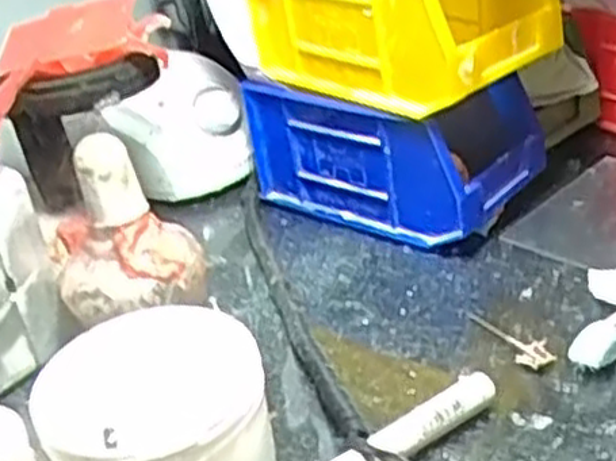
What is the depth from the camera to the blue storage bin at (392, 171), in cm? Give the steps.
Edge pixels: (253, 165), (546, 159)
Real size parallel to the image plane ≈ 19.0 cm
Size in the image = √((546 − 253)² + (165 − 159)²) = 293 px
Focal length ≈ 930 px
Distance = focal length × real size ÷ size in the image = 930 × 19.0 ÷ 293 = 60.3 cm
